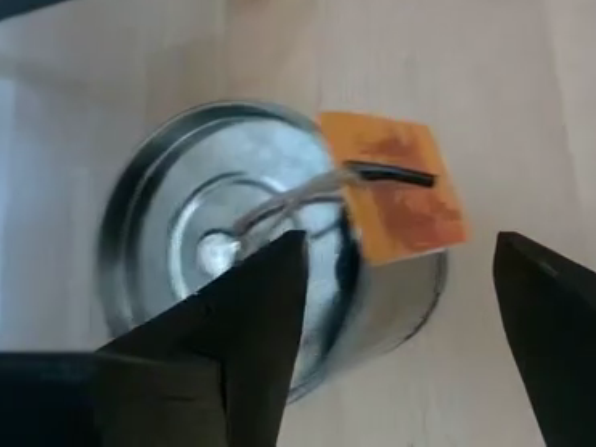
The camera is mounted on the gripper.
Distance of the orange tag from the lens?
A. 11.2 cm B. 16.9 cm

A

Move the jaws to point at the orange tag: how far each way?

0.1 cm right, 0.7 cm up

